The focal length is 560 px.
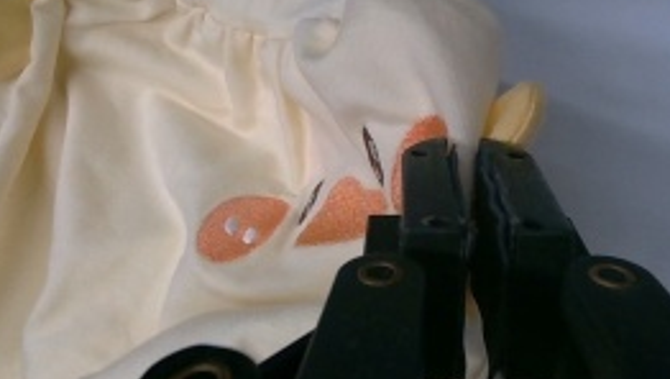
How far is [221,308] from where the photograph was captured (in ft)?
0.63

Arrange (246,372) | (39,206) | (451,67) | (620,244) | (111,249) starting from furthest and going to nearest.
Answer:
1. (39,206)
2. (111,249)
3. (620,244)
4. (451,67)
5. (246,372)

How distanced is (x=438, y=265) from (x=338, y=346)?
0.068 feet

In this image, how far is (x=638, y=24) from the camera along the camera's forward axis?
0.18 m

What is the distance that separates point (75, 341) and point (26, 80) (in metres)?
0.12

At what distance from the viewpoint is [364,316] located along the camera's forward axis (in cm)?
6.2

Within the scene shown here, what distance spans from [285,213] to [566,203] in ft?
0.30

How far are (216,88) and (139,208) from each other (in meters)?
0.06

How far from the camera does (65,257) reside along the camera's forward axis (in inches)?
9.36

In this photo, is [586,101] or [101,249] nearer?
[586,101]

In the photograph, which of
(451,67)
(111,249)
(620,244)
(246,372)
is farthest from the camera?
(111,249)

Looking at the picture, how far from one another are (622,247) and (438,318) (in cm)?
11.4

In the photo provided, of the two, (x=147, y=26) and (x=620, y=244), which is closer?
(x=620, y=244)

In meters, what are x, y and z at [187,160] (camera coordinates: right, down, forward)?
(-0.055, -0.012, 0.221)

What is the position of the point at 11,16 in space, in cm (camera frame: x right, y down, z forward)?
(-13.8, -7.5, 25.1)

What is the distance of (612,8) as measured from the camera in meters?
0.18

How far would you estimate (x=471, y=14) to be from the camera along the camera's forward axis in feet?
0.42

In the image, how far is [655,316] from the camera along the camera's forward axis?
5.8cm

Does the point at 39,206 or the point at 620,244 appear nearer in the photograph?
the point at 620,244

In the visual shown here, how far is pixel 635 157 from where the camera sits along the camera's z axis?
0.17 meters

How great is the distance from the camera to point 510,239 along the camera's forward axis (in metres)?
0.07

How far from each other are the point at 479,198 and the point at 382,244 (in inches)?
0.77

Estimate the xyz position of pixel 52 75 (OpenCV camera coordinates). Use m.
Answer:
(-0.124, -0.051, 0.260)
